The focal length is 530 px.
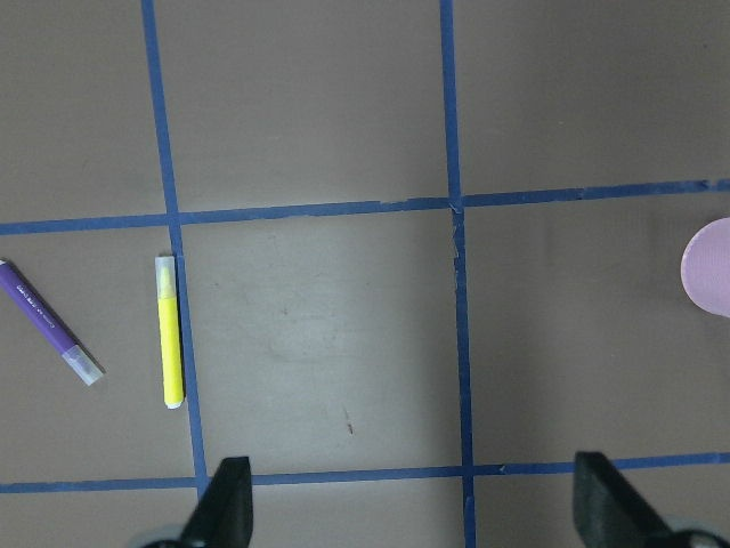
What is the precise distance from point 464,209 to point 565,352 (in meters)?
0.152

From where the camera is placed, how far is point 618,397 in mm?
462

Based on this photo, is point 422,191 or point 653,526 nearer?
point 653,526

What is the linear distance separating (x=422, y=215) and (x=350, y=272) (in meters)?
0.078

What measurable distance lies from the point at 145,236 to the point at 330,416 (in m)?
0.224

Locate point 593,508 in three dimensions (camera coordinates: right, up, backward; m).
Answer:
(0.057, -0.058, -0.132)

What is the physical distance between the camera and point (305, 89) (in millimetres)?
434

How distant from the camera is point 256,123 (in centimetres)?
43.9

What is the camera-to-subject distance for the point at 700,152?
16.99 inches

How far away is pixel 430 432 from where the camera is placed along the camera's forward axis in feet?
1.545

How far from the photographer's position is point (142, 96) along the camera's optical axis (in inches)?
17.25

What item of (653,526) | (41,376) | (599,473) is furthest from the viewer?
(41,376)

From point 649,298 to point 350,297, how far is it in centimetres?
25.4

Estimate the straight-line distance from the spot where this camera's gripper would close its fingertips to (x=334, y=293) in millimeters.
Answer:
302

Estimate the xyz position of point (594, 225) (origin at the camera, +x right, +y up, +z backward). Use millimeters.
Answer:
(190, 42, -442)

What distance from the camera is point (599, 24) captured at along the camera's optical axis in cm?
42.1

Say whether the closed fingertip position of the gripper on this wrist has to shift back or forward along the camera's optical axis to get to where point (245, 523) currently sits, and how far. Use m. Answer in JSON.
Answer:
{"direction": "back", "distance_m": 0.021}

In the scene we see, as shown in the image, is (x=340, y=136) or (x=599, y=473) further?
(x=340, y=136)

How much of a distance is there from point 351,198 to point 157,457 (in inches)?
11.54

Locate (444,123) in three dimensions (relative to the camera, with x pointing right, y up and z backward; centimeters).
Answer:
(6.3, 12.5, -43.5)

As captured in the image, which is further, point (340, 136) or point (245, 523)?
point (340, 136)

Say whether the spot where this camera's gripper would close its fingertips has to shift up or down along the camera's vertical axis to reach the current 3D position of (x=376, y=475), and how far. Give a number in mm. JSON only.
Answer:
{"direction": "down", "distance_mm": 123}

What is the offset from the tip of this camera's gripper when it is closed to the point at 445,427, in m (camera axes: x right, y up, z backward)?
(0.056, -0.077, -0.310)

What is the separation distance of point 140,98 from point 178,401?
25.9cm

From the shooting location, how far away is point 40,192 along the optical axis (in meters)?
0.451

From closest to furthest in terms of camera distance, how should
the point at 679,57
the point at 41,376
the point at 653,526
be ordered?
the point at 653,526 → the point at 679,57 → the point at 41,376

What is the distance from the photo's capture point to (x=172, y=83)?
1.431ft
